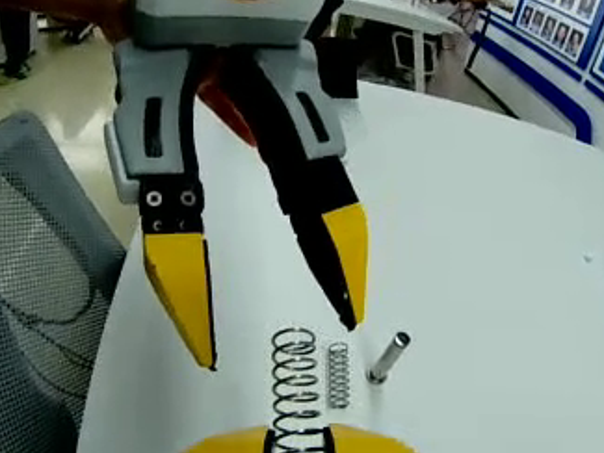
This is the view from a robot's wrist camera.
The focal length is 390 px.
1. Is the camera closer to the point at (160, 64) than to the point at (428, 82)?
yes
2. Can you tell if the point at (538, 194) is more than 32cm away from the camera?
yes
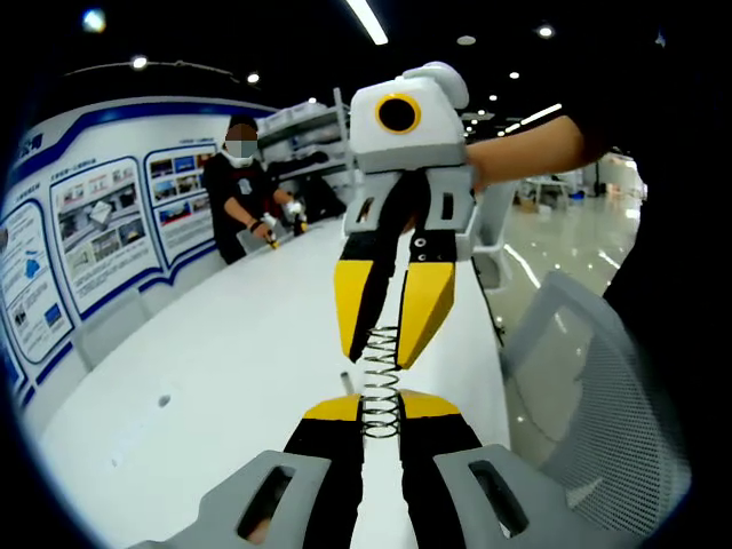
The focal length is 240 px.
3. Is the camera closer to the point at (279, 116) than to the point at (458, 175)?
no
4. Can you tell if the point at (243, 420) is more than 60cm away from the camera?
no
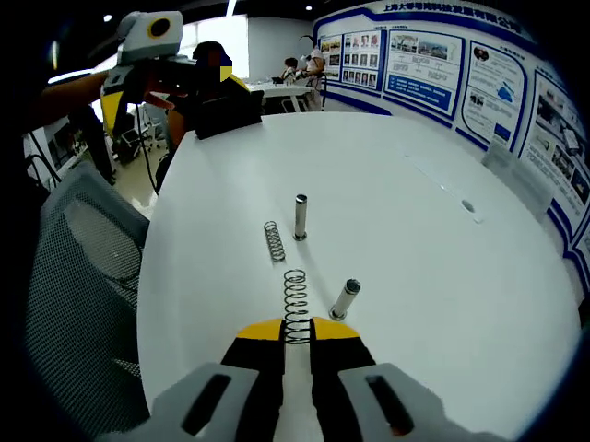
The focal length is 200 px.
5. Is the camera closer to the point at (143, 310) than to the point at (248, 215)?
yes
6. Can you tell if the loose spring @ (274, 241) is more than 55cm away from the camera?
no
